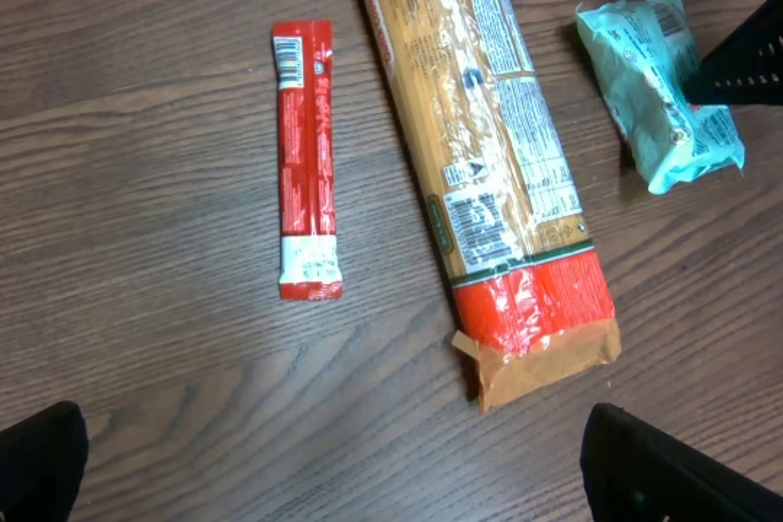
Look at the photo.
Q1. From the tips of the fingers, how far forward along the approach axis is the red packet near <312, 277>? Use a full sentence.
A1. The remaining forward travel before the fingers are even with the red packet near <312, 277> is 5.9 inches.

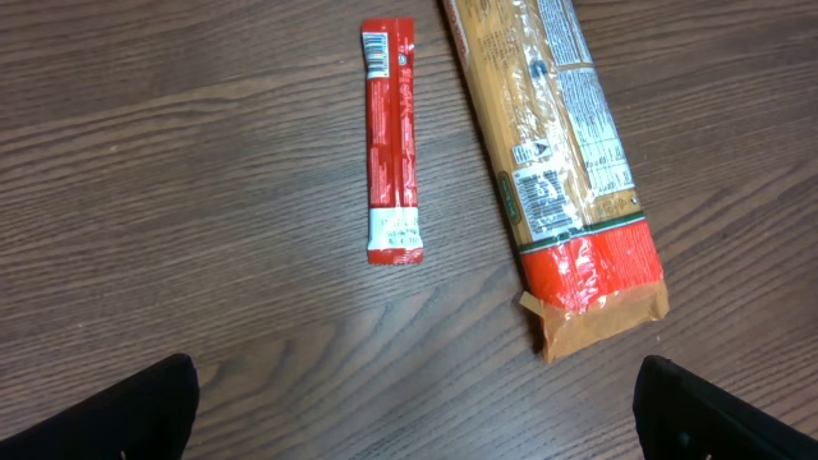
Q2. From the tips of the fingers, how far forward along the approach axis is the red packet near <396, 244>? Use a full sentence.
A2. The remaining forward travel before the fingers are even with the red packet near <396, 244> is 5.9 inches.

